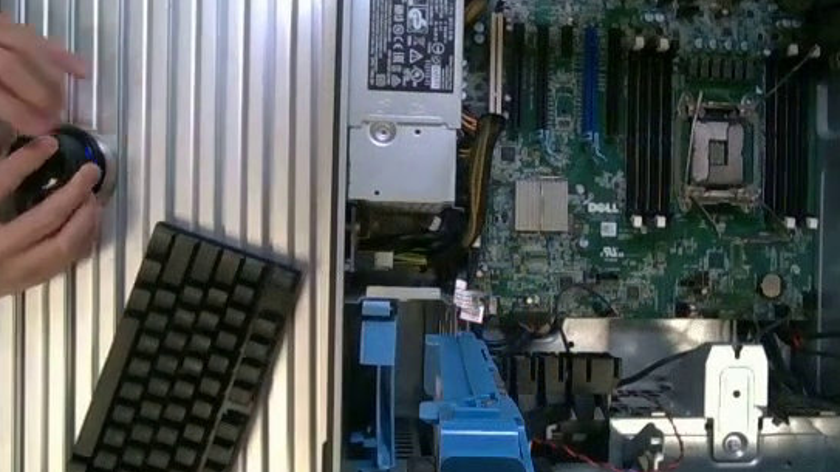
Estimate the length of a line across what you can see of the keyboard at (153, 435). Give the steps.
Actual span ~ 11.6 cm
Edges: (88, 411), (229, 463)
Span in pixels = sqrt((229 - 88)**2 + (463 - 411)**2) = 150 px
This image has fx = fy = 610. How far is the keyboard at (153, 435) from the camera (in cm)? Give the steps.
Depth = focal length * actual span / span in pixels = 610 * 11.6 / 150 = 47.2 cm
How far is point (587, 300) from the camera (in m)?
0.51
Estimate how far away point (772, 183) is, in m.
0.52
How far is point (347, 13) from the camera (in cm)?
35.0
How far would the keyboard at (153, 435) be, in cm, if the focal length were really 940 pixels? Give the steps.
Depth = focal length * actual span / span in pixels = 940 * 11.6 / 150 = 72.7 cm
